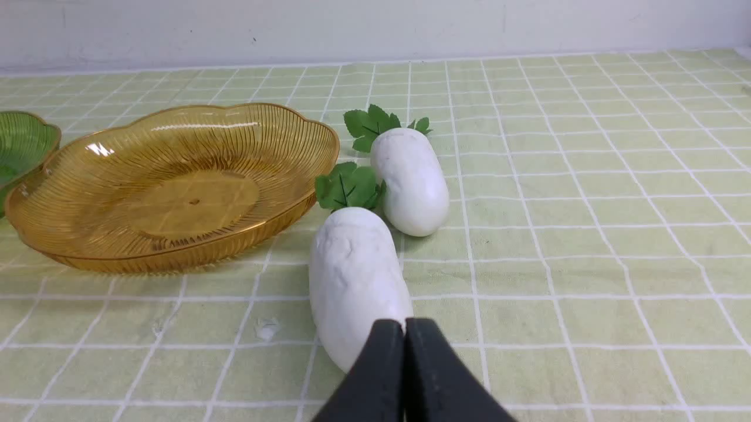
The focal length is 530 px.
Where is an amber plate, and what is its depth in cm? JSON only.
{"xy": [171, 189], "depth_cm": 46.4}
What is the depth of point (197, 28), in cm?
73.8
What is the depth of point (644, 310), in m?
0.327
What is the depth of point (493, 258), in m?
0.377
